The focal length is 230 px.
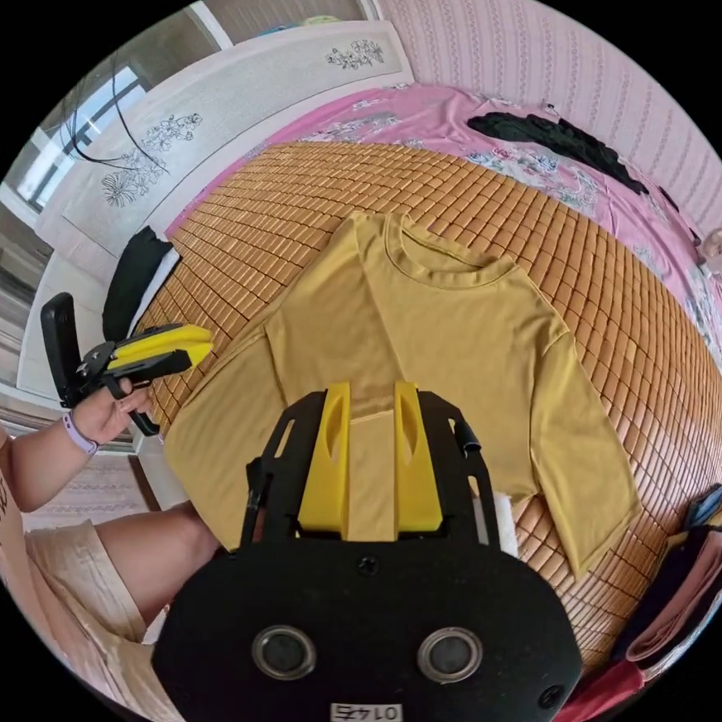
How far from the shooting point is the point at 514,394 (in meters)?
0.240

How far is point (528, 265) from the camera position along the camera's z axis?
29.2 cm

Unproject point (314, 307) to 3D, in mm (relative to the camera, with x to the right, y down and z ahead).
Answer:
(-69, -79, 336)

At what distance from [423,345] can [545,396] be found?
0.555ft

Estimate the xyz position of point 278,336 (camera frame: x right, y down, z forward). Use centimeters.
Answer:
(-12.2, -3.7, 33.3)

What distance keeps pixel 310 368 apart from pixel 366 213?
1.010 feet

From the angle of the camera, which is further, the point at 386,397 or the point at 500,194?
the point at 500,194

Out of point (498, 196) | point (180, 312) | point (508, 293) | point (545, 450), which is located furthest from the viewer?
point (180, 312)

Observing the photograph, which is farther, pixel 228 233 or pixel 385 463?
pixel 228 233

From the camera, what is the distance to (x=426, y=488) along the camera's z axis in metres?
0.062

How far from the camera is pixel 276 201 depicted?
483 millimetres

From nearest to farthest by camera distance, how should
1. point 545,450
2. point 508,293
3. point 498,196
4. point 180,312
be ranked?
point 545,450
point 508,293
point 498,196
point 180,312

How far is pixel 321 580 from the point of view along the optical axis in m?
0.036

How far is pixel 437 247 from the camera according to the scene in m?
0.328

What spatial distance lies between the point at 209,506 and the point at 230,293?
0.375 m

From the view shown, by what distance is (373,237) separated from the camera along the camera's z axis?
14.26 inches

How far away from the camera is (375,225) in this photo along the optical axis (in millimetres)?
372

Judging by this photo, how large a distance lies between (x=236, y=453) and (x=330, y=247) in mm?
359

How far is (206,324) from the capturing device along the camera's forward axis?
388 mm

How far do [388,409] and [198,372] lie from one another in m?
0.338

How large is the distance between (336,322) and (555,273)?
1.163 ft

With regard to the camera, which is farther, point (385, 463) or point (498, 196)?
point (498, 196)

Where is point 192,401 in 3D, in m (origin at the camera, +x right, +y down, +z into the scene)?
(-0.294, 0.063, 0.339)
